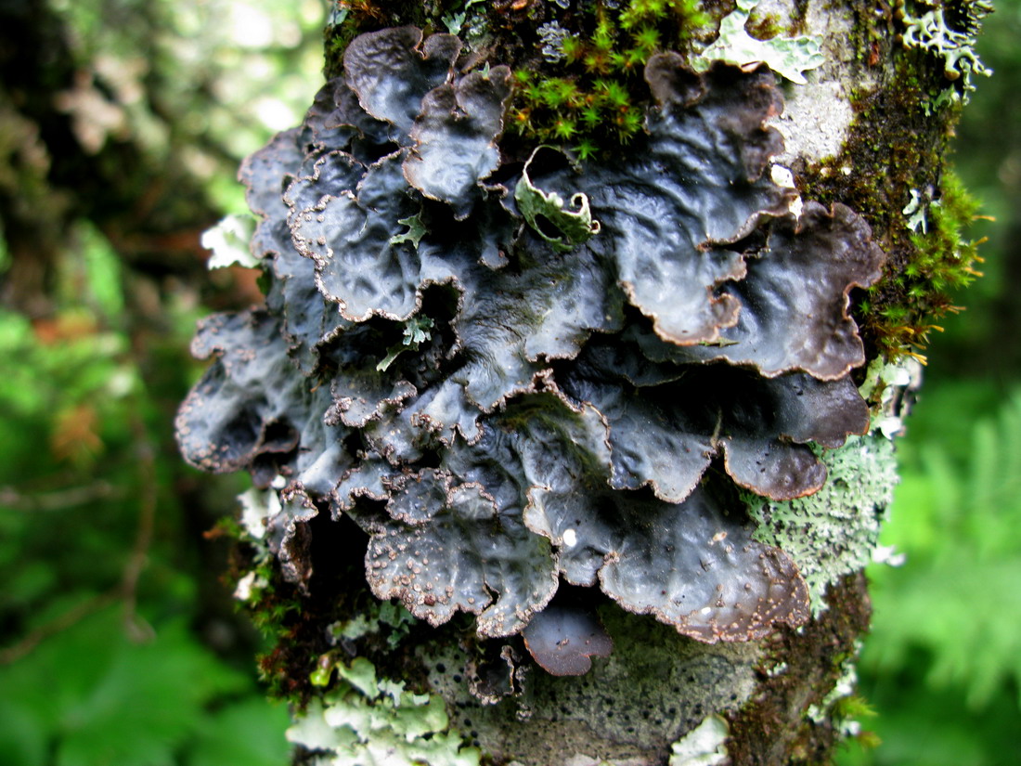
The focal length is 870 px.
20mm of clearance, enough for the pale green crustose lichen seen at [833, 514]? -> no
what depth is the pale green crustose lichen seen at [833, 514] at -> 0.172m
